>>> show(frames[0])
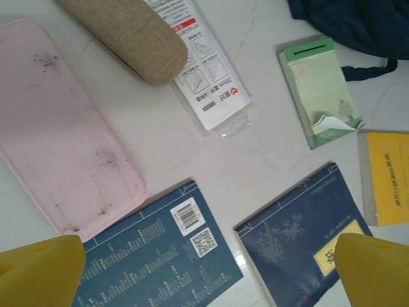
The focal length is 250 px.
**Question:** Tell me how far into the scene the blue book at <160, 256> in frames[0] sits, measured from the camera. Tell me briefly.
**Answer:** 262mm.

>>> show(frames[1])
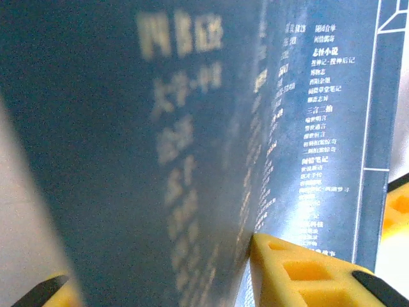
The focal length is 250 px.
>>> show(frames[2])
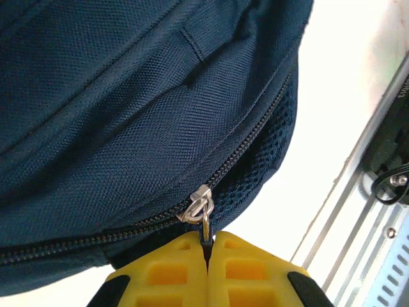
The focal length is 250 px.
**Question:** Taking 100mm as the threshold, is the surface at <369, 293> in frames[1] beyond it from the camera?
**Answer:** no

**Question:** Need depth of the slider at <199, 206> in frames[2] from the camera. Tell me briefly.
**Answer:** Close to 85mm.

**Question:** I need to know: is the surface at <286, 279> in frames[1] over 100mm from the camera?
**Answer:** no

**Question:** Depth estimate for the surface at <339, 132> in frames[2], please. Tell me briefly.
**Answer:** Around 216mm.

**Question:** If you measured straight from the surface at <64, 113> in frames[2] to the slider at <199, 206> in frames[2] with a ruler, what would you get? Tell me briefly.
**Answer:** Roughly 49mm in a straight line.

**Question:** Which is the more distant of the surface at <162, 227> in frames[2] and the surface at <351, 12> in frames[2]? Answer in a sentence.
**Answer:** The surface at <351, 12> in frames[2] is the farther one.

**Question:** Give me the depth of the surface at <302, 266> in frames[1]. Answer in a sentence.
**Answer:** The depth is 71mm.

